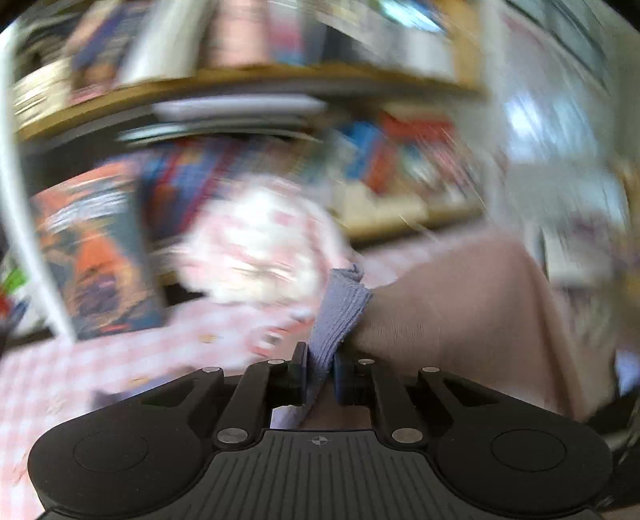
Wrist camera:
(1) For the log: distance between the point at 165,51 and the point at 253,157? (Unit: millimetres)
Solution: 235 mm
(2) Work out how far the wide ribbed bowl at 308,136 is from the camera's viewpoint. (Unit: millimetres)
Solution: I don't see the wide ribbed bowl anywhere in the frame.
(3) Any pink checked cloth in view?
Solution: Yes
